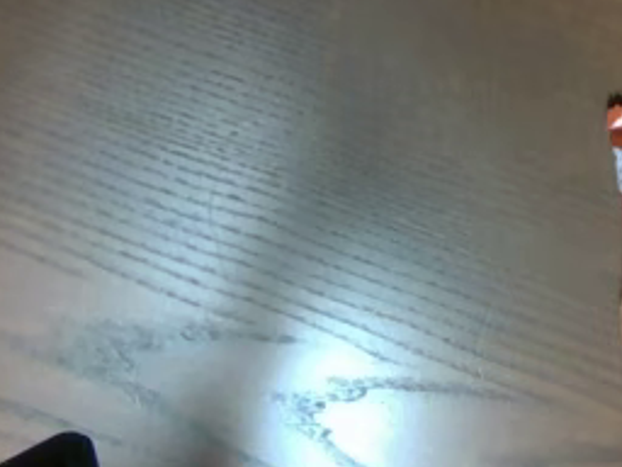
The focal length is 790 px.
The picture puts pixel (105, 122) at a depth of 32.8 cm.
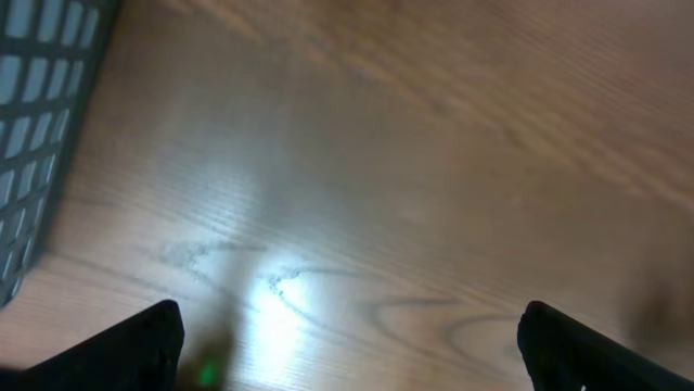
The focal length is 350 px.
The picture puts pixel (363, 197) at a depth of 35.1 cm.
